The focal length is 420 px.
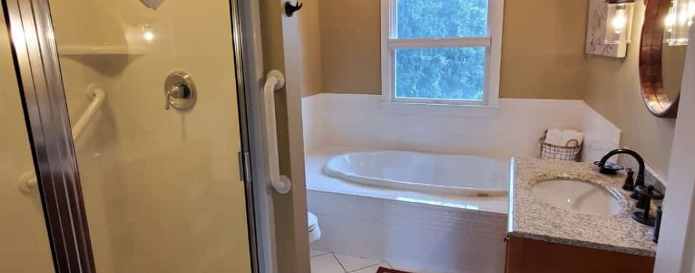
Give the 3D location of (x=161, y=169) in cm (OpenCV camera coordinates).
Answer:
(-81, 15, 190)

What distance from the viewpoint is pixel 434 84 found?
11.1 ft

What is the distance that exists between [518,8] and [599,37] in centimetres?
73

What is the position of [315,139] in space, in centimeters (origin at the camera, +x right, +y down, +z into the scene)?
(-26, 3, 364)

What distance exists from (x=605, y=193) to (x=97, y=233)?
211cm

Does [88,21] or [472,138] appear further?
[472,138]

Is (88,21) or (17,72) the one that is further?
(88,21)

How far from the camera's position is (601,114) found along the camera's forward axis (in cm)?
245

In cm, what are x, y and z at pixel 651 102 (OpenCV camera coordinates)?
(121, -14, 160)

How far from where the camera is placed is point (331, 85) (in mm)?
3675

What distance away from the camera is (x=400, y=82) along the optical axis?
3482 mm

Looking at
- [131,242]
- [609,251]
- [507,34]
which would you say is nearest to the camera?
[609,251]

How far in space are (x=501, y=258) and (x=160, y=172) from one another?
5.91 ft

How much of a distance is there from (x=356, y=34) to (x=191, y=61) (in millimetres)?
2003

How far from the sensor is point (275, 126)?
1.51 m

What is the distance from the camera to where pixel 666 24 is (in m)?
1.57

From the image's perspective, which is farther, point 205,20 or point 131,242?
point 131,242

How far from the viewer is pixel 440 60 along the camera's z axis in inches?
131

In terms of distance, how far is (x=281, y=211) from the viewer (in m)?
1.62

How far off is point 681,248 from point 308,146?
2920mm

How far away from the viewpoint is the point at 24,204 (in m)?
1.49

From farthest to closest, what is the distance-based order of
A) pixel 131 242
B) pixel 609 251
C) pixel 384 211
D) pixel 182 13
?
pixel 384 211 → pixel 131 242 → pixel 182 13 → pixel 609 251

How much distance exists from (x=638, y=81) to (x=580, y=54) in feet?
4.06
